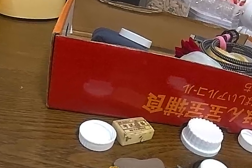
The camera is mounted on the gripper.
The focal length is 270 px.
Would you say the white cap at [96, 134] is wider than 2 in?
No.
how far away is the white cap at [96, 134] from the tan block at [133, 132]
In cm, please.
About 3.1 cm, straight-line.
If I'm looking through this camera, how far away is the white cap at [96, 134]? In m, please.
Roughly 0.213 m.
